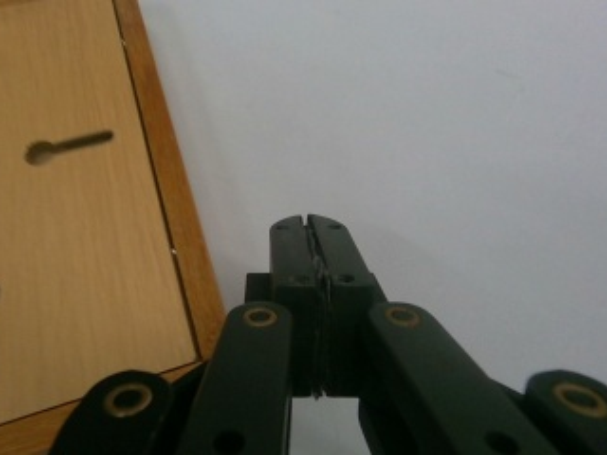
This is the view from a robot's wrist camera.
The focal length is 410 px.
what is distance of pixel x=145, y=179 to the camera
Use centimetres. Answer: 15.0
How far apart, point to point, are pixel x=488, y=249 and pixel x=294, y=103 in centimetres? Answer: 9.2
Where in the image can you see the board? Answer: x=12, y=236
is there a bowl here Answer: No.
